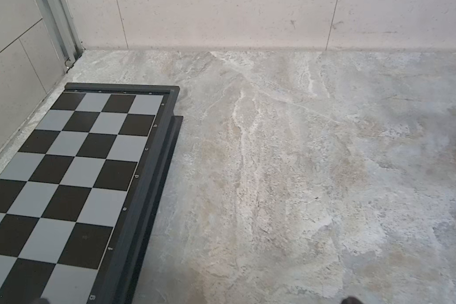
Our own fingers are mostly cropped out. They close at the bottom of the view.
the chessboard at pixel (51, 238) distance to camera (centimeters) ... 19
side offset from the jaws to the chessboard (centimeters) ... left by 9
